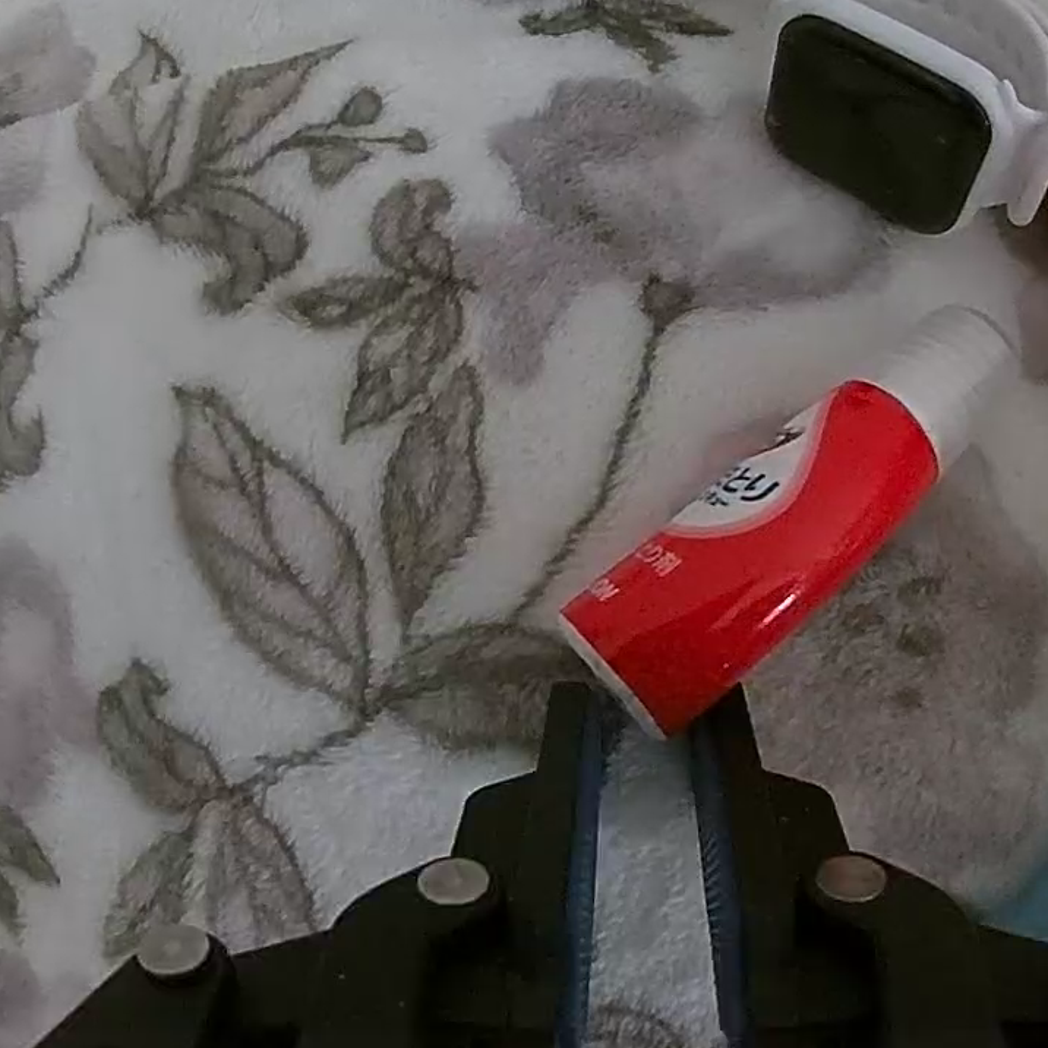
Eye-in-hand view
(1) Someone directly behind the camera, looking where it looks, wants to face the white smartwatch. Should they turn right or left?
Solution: Right.
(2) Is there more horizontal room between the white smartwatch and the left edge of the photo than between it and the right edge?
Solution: Yes.
